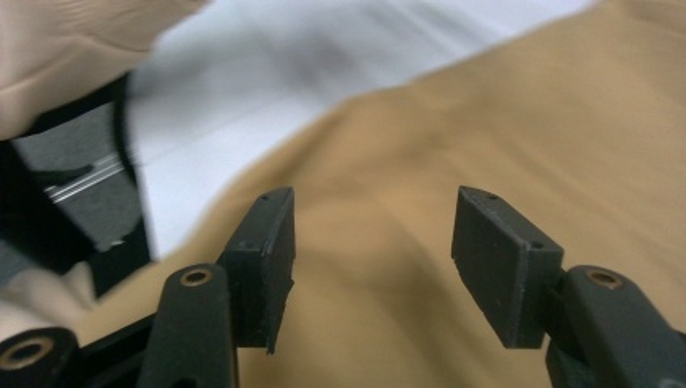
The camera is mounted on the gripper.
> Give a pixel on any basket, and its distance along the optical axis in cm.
This photo doesn't show any basket.
> Guess how far the cloth at [486, 122] is from the lens. Answer in cm. Answer in a sentence.
As far as I can tell, the cloth at [486, 122] is 18.7 centimeters from the camera.
